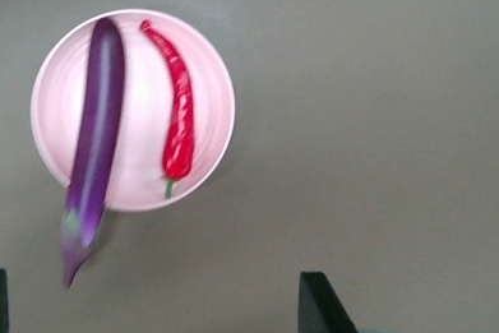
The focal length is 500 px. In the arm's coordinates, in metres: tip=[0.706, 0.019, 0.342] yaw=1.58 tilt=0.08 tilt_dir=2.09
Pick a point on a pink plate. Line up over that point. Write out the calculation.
Pink plate: pixel (138, 181)
Going straight down, the gripper lands at: (154, 139)
Error right in the picture ≈ -0.016 m
Error up in the picture ≈ -0.042 m
Picture right, in the arm's axes = (cos(yaw), sin(yaw)) = (cos(1.58), sin(1.58)) = (-0.009, 1.000)
Picture up, in the arm's axes = (-sin(yaw), cos(yaw)) = (-1.000, -0.009)
Move = error right × picture right + error up × picture up = -0.016 × (-0.009, 1.000) + (-0.042) × (-1.000, -0.009) = (0.042, -0.016) m
Target = tip + move = (0.706, 0.019) + (0.042, -0.016) = (0.748, 0.003) m
Distance to move = √(0.042² + (-0.016)²) = 0.045 m
Already lined up (within 0.02 m)? 0.045 ≥ 0.02, so no
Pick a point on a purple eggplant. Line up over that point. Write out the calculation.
Purple eggplant: pixel (84, 209)
Going straight down, the gripper lands at: (154, 139)
Error right in the picture ≈ -0.066 m
Error up in the picture ≈ -0.056 m
Picture right, in the arm's axes = (cos(yaw), sin(yaw)) = (cos(1.58), sin(1.58)) = (-0.009, 1.000)
Picture up, in the arm's axes = (-sin(yaw), cos(yaw)) = (-1.000, -0.009)
Move = error right × picture right + error up × picture up = -0.066 × (-0.009, 1.000) + (-0.056) × (-1.000, -0.009) = (0.057, -0.065) m
Target = tip + move = (0.706, 0.019) + (0.057, -0.065) = (0.763, -0.046) m
Distance to move = √(0.057² + (-0.065)²) = 0.086 m
Already lined up (within 0.02 m)? 0.086 ≥ 0.02, so no
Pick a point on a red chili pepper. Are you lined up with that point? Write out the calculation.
Red chili pepper: pixel (178, 156)
Going straight down, the gripper lands at: (154, 139)
Error right in the picture ≈ 0.024 m
Error up in the picture ≈ -0.016 m
Picture right, in the arm's axes = (cos(yaw), sin(yaw)) = (cos(1.58), sin(1.58)) = (-0.009, 1.000)
Picture up, in the arm's axes = (-sin(yaw), cos(yaw)) = (-1.000, -0.009)
Move = error right × picture right + error up × picture up = 0.024 × (-0.009, 1.000) + (-0.016) × (-1.000, -0.009) = (0.016, 0.024) m
Target = tip + move = (0.706, 0.019) + (0.016, 0.024) = (0.722, 0.043) m
Distance to move = √(0.016² + 0.024²) = 0.029 m
Lined up (within 0.02 m)? 0.029 ≥ 0.02, so no
